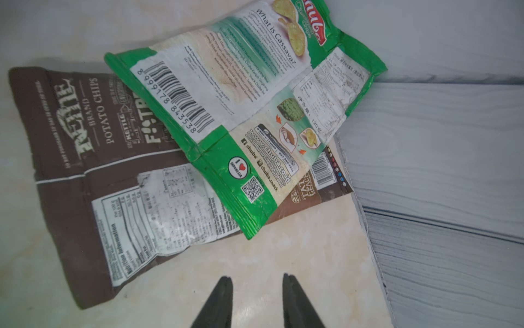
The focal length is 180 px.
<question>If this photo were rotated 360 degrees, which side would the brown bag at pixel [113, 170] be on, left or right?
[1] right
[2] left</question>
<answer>[2] left</answer>
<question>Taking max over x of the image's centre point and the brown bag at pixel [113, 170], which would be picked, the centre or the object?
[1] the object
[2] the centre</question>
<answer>[2] the centre</answer>
